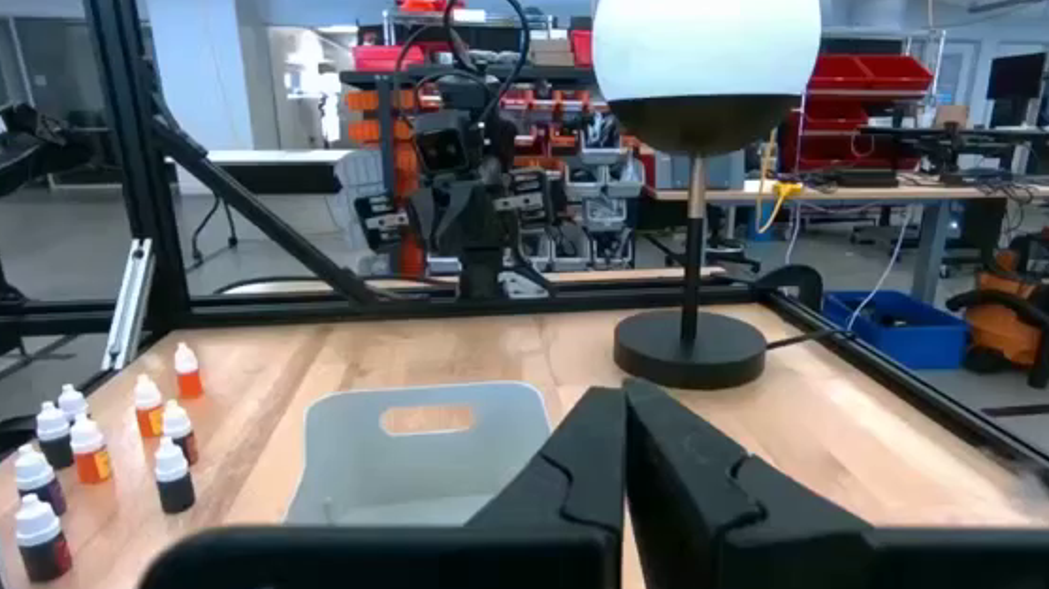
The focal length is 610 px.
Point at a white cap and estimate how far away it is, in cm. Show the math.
Pixel: (38, 525)
Edges: (37, 495), (37, 544)
Span in the image = 544 - 495 = 49 px
Actual span ≈ 2.5 cm
Distance = focal length * actual span / span in the image = 610 * 2.5 / 49 = 31.1 cm
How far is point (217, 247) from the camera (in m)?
3.781
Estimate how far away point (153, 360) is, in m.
0.613
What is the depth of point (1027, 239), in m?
2.450
